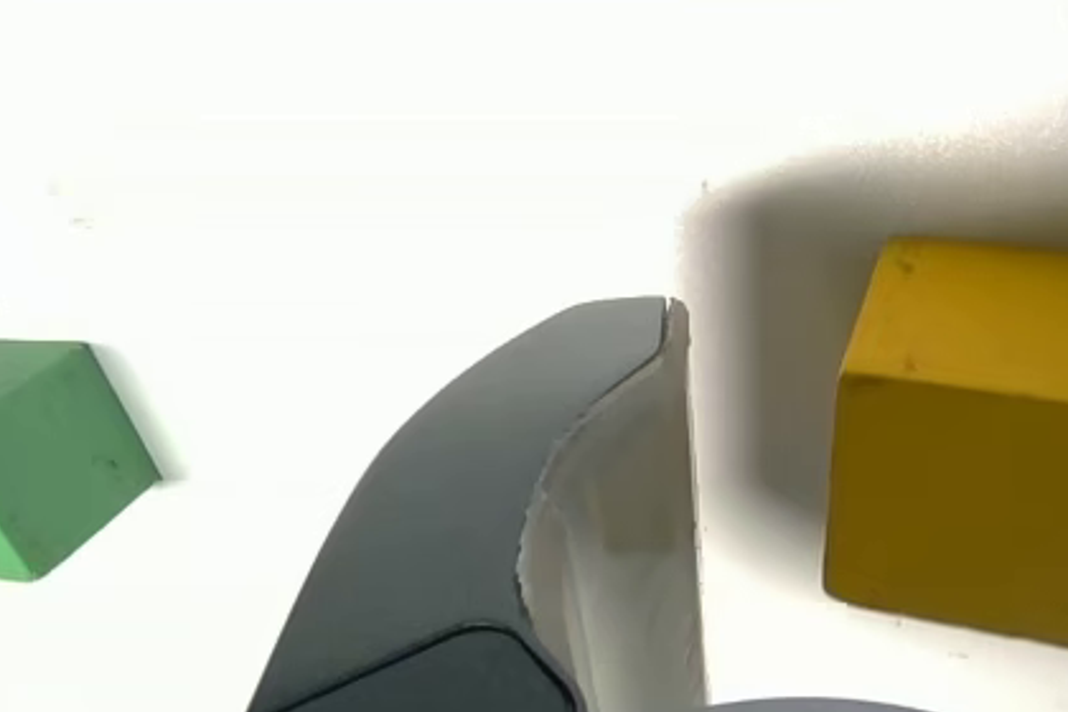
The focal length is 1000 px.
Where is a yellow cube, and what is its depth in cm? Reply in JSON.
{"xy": [1008, 392], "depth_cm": 11.8}
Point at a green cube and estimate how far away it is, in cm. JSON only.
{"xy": [8, 451], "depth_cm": 21.4}
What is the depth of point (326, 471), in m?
0.23
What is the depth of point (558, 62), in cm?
15.5
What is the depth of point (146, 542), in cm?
27.1
